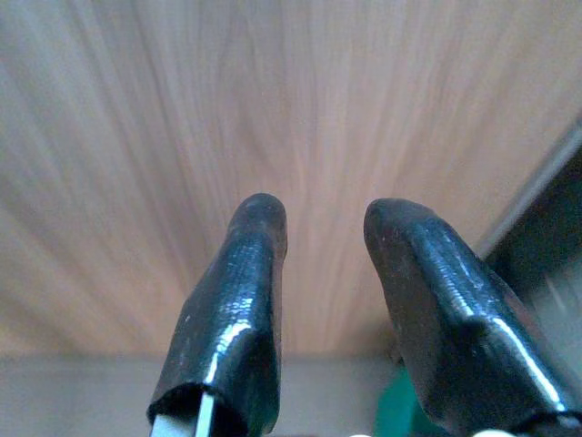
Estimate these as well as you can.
1. Can you estimate how far point (273, 212) is from point (253, 62) in inches?
Roughly 6.9 inches
2. Camera-to-point (253, 62) range in inches?
Roughly 9.2 inches
3. closest to cam between point (35, 171) and point (273, 212)?
Point (273, 212)
4. Point (426, 86) — depth in inches?
Roughly 9.7 inches
5. Tell me if point (520, 215) is beyond 22 inches from the camera.
No
6. Of point (129, 271) and point (25, 114), which sits deeper in the scene?
Point (129, 271)
